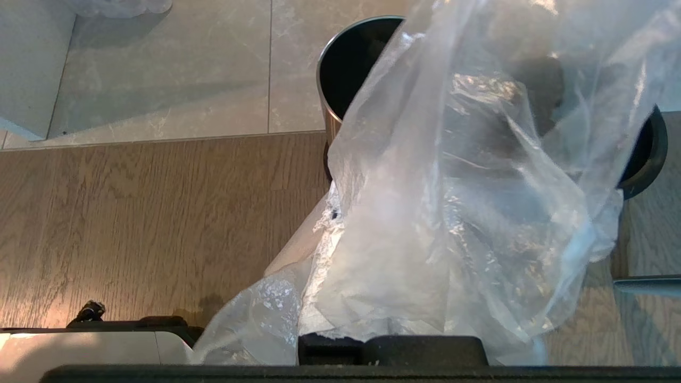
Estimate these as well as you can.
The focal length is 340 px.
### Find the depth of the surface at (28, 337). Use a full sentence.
The surface at (28, 337) lies at roughly 437 mm from the camera.

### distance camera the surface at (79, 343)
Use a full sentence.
In this image, the depth of the surface at (79, 343) is roughly 438 mm.

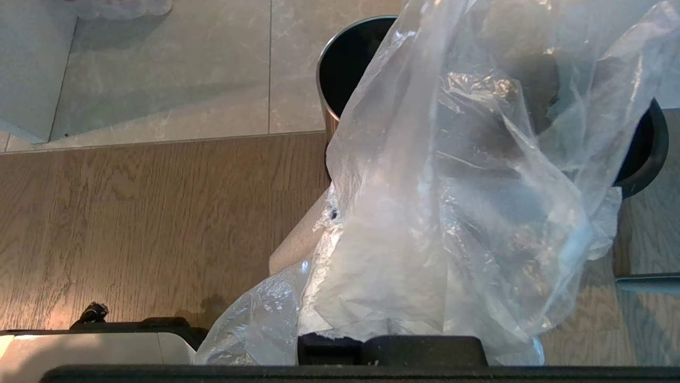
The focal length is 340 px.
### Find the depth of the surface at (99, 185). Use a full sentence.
The surface at (99, 185) lies at roughly 757 mm from the camera.

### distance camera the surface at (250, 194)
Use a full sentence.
In this image, the depth of the surface at (250, 194) is roughly 739 mm.

